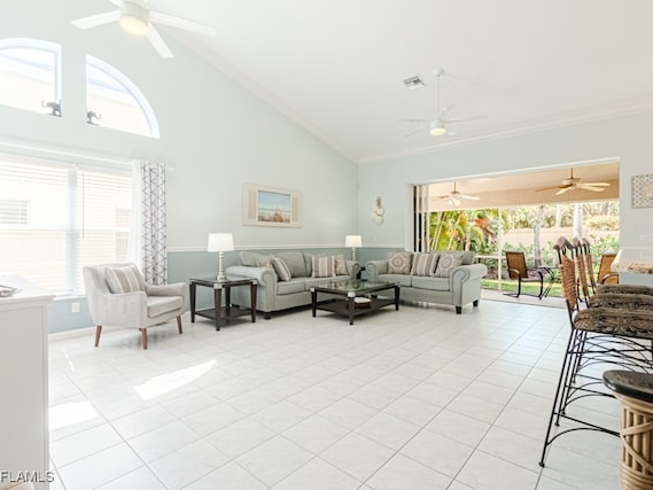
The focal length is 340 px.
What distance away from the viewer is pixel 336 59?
4764 millimetres

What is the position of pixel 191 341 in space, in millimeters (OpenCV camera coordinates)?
(-1525, 1093, 3971)

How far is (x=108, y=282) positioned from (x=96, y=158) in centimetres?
156

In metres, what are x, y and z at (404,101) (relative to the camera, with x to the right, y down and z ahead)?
(1.24, -2.27, 5.39)

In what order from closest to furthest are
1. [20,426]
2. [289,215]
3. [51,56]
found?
1. [20,426]
2. [51,56]
3. [289,215]

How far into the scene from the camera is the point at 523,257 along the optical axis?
22.3ft

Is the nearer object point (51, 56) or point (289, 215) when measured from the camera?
point (51, 56)

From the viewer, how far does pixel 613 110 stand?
4747mm

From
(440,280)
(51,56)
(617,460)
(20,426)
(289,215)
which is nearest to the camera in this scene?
(20,426)

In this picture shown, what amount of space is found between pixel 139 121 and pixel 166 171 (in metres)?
0.75

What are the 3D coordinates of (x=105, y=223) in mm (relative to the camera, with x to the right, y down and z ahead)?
(-2792, -276, 4482)

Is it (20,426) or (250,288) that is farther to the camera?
(250,288)

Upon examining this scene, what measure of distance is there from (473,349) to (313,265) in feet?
10.2

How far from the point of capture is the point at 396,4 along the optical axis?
369 centimetres

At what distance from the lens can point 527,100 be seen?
489cm

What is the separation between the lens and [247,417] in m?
2.25

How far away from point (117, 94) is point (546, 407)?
5.72 m

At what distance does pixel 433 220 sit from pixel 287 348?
631 centimetres

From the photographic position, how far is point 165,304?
3.92 metres

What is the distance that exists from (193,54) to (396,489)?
19.0 ft

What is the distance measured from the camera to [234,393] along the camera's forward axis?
2.61 meters

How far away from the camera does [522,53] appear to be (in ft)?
13.1

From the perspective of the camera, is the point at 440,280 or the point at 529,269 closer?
the point at 440,280
